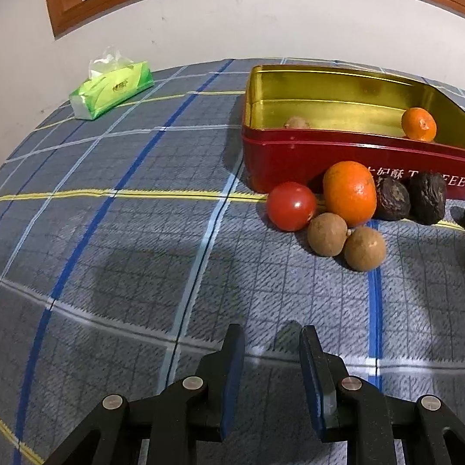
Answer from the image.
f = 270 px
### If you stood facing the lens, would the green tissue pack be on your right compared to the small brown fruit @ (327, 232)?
yes

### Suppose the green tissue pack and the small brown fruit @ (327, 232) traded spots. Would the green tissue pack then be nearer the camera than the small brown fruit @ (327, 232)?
yes

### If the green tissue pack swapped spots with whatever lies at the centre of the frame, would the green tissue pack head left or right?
right

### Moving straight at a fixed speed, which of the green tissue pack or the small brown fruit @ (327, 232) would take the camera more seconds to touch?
the green tissue pack

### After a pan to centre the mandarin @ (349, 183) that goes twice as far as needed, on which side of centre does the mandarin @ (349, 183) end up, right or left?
left

